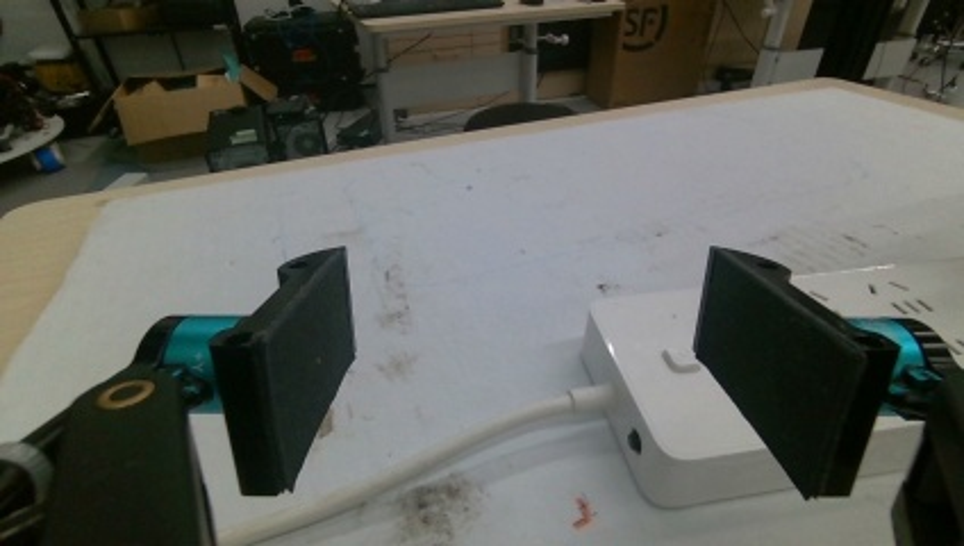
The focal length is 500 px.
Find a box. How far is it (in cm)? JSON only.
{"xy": [646, 53], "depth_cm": 248.1}
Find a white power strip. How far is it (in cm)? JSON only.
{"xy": [701, 460], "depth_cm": 16.4}
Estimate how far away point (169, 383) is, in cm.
6.3
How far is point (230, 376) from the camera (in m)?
0.07
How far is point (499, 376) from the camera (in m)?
0.23
